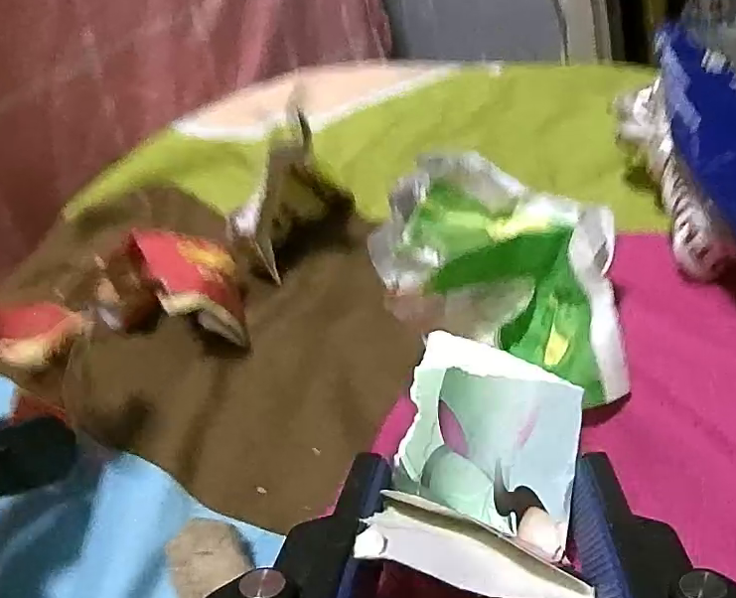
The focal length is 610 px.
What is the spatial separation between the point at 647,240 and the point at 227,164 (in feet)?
0.825

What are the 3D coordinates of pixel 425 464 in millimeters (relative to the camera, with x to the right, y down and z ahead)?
(10, 31, 111)

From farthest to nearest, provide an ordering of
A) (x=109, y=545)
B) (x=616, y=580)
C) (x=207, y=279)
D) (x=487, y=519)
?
(x=207, y=279)
(x=109, y=545)
(x=487, y=519)
(x=616, y=580)

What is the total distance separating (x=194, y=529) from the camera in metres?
0.139

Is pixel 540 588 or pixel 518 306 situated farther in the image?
pixel 518 306

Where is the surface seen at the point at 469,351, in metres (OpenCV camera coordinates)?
(0.020, 0.010, 0.118)

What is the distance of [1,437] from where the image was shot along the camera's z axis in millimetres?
142

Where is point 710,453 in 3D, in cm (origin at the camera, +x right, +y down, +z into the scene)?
(7.6, 3.5, 11.9)

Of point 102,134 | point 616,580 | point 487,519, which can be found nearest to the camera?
point 616,580

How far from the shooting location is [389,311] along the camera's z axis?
0.202m

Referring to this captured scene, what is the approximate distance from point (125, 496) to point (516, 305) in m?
0.121

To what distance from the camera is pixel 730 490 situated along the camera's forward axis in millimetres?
110

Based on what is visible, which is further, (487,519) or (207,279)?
(207,279)

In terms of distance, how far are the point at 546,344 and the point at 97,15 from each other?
1.278 ft

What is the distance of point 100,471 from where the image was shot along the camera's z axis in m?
0.169

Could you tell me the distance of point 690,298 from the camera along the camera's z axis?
0.529 feet

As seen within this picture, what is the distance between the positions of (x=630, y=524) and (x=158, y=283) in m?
0.159

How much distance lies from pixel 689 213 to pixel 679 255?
0.046 ft

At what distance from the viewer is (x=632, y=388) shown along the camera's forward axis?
5.62 inches

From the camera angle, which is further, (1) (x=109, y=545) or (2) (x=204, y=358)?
(2) (x=204, y=358)

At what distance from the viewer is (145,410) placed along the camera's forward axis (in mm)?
187

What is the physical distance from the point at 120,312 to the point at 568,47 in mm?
638

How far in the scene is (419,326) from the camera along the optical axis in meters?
0.186
